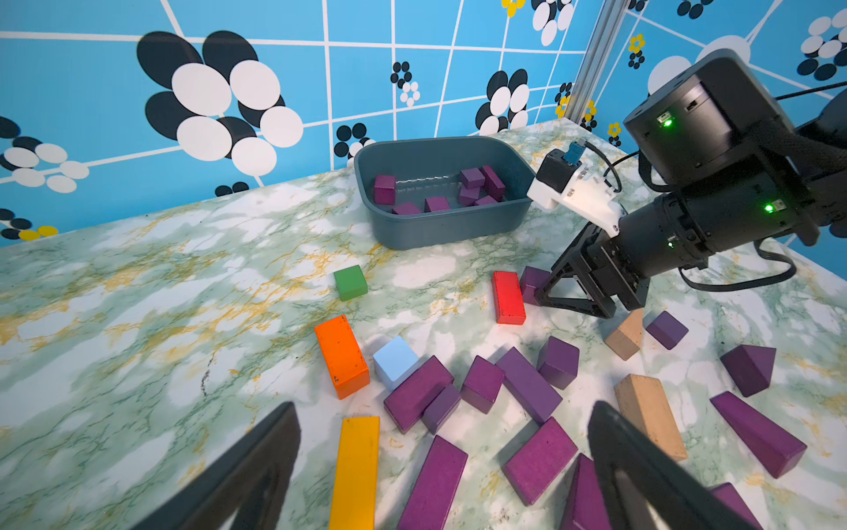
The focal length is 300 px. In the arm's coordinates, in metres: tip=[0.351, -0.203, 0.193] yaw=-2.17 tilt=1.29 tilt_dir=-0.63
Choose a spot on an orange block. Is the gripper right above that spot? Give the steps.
Orange block: pixel (339, 346)
Where the gripper would land: (413, 509)
Gap right in the picture: about -0.072 m
Gap up in the picture: about 0.102 m
Picture right, in the arm's axes = (cos(yaw), sin(yaw)) = (cos(-2.17), sin(-2.17)) = (-0.564, -0.826)
Picture up, in the arm's axes = (-sin(yaw), cos(yaw)) = (0.826, -0.564)
Move = gap right * picture right + gap up * picture up = -0.072 * (-0.564, -0.826) + 0.102 * (0.826, -0.564) = (0.125, 0.002) m
Goal = tip + move = (0.351, -0.203) + (0.125, 0.002) = (0.476, -0.201) m
Distance to move = sqrt(0.125^2 + 0.002^2) = 0.125 m
Lined up (within 0.02 m)? 0.125 >= 0.02, so no
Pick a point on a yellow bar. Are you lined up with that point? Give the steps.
Yellow bar: pixel (354, 495)
Where the gripper would land: (413, 509)
Gap right in the picture: about -0.042 m
Gap up in the picture: about 0.006 m
Picture right, in the arm's axes = (cos(yaw), sin(yaw)) = (cos(-2.17), sin(-2.17)) = (-0.564, -0.826)
Picture up, in the arm's axes = (-sin(yaw), cos(yaw)) = (0.826, -0.564)
Move = gap right * picture right + gap up * picture up = -0.042 * (-0.564, -0.826) + 0.006 * (0.826, -0.564) = (0.029, 0.031) m
Goal = tip + move = (0.351, -0.203) + (0.029, 0.031) = (0.380, -0.172) m
Distance to move = sqrt(0.029^2 + 0.031^2) = 0.042 m
Lined up (within 0.02 m)? 0.042 >= 0.02, so no
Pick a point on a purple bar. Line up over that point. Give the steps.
Purple bar: pixel (436, 484)
Where the gripper would land: (413, 509)
Gap right in the picture: about 0.016 m
Gap up in the picture: about 0.013 m
Picture right, in the arm's axes = (cos(yaw), sin(yaw)) = (cos(-2.17), sin(-2.17)) = (-0.564, -0.826)
Picture up, in the arm's axes = (-sin(yaw), cos(yaw)) = (0.826, -0.564)
Move = gap right * picture right + gap up * picture up = 0.016 * (-0.564, -0.826) + 0.013 * (0.826, -0.564) = (0.002, -0.021) m
Goal = tip + move = (0.351, -0.203) + (0.002, -0.021) = (0.353, -0.224) m
Distance to move = sqrt(0.002^2 + (-0.021)^2) = 0.021 m
Lined up before the move (within 0.02 m)? 0.021 >= 0.02, so no
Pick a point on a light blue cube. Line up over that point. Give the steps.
Light blue cube: pixel (395, 359)
Where the gripper would land: (413, 509)
Gap right in the picture: about -0.022 m
Gap up in the picture: about 0.094 m
Picture right, in the arm's axes = (cos(yaw), sin(yaw)) = (cos(-2.17), sin(-2.17)) = (-0.564, -0.826)
Picture up, in the arm's axes = (-sin(yaw), cos(yaw)) = (0.826, -0.564)
Move = gap right * picture right + gap up * picture up = -0.022 * (-0.564, -0.826) + 0.094 * (0.826, -0.564) = (0.090, -0.035) m
Goal = tip + move = (0.351, -0.203) + (0.090, -0.035) = (0.441, -0.238) m
Distance to move = sqrt(0.090^2 + (-0.035)^2) = 0.097 m
Lined up before the move (within 0.02 m)? 0.097 >= 0.02, so no
